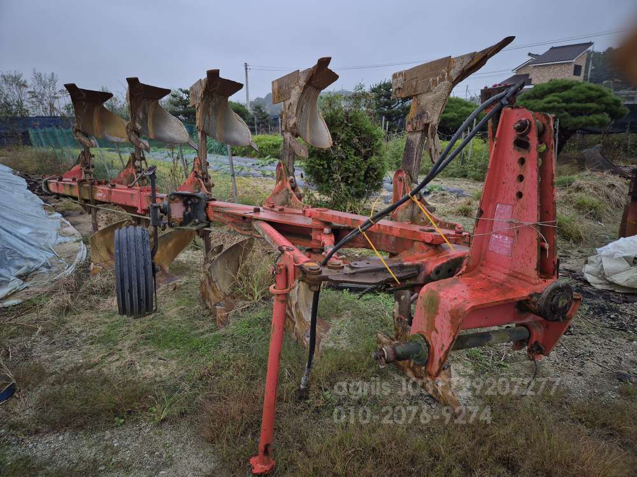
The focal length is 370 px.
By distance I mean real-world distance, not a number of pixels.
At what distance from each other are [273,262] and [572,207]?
24.5 ft

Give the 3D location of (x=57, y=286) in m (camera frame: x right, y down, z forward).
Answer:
(-3.25, 0.60, 4.62)

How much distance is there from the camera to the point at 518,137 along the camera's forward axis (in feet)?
5.31

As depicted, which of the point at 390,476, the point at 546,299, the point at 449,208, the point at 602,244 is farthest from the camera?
the point at 449,208

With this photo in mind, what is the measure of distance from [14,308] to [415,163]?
15.2 feet

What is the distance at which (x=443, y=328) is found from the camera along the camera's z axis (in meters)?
1.56

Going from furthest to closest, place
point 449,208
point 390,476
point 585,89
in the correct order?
1. point 585,89
2. point 449,208
3. point 390,476

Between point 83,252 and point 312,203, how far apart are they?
157 inches

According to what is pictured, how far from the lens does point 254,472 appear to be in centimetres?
214

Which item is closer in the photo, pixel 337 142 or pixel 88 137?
pixel 88 137

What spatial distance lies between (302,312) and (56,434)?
86.5 inches

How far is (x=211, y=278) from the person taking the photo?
426 cm

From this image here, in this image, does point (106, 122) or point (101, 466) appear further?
point (106, 122)

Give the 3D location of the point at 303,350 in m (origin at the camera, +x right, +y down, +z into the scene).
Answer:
(-0.14, 1.02, 3.38)

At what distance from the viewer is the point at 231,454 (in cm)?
230

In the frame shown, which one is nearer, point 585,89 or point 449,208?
point 449,208

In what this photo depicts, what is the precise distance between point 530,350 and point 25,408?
341 cm

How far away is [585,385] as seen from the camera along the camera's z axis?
2.96m

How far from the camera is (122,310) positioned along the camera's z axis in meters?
3.18

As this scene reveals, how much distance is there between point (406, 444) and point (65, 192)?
552cm

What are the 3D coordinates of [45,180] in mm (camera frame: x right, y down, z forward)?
(-4137, -874, 5625)

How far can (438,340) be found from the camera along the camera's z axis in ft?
5.17

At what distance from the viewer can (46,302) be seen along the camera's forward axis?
4.30m
